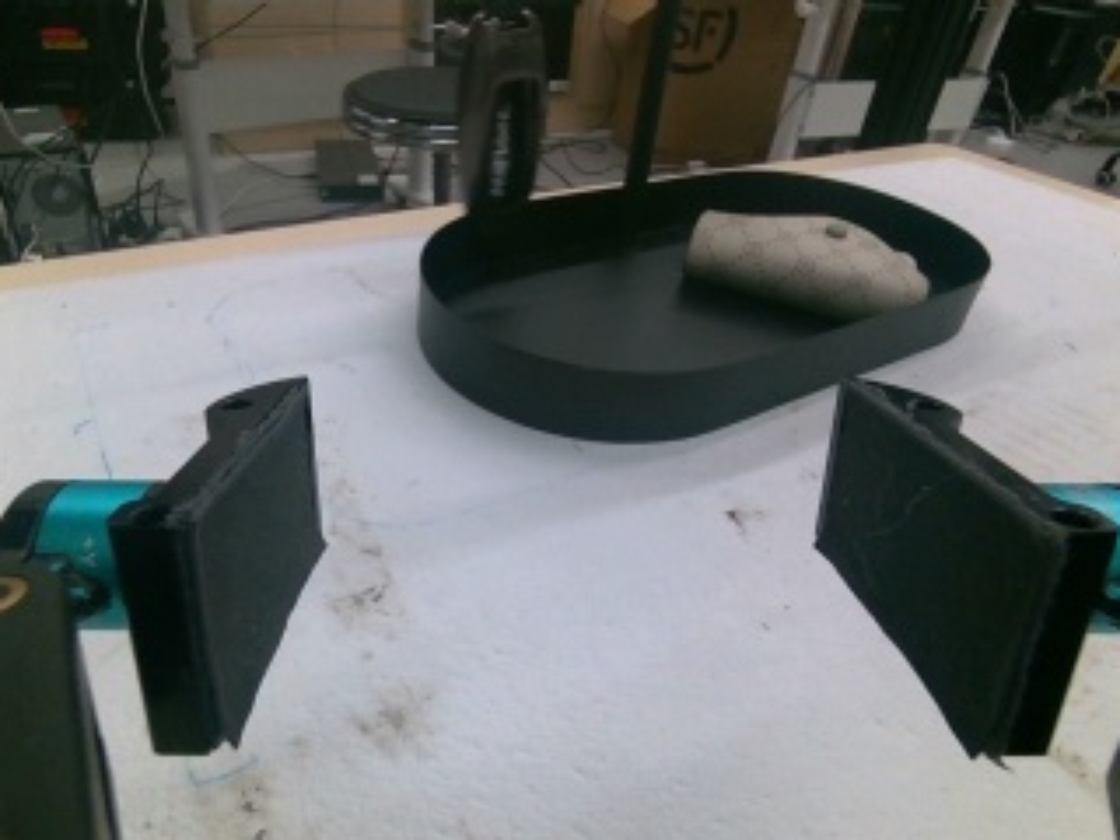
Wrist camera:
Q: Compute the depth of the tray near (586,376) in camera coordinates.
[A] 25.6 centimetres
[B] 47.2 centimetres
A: A
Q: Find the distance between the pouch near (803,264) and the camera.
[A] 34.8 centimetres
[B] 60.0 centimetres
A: A
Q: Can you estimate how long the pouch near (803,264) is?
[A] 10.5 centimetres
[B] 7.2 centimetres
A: A
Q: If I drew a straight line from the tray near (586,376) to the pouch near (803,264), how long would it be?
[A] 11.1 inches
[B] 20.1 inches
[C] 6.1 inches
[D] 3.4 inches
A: C
